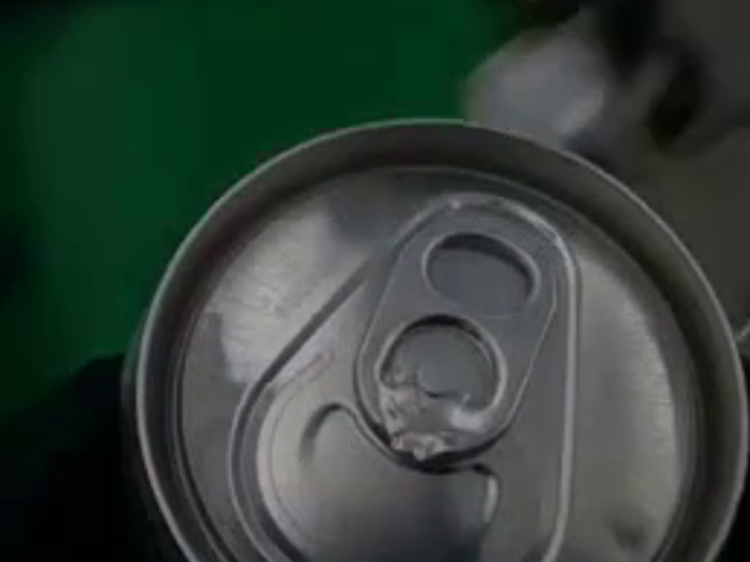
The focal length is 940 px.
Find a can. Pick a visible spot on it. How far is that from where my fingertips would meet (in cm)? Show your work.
Where the fingertips would meet: pixel (392, 398), depth ≈ 10.9 cm
Can: pixel (438, 378), depth ≈ 8.5 cm
Forward = object depth − fingertip depth = 8.5 − 10.9 = -2.4 cm
Right of the fingertips ≈ 0.2 cm
Down from the fingertips ≈ -0.6 cm
Straight-line distance = √(forward² + right² + down²) = √((-2.4)² + 0.2² + (-0.6)²) = 2.5 cm
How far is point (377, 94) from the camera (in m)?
0.553
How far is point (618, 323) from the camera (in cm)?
9.1
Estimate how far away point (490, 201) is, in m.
0.094
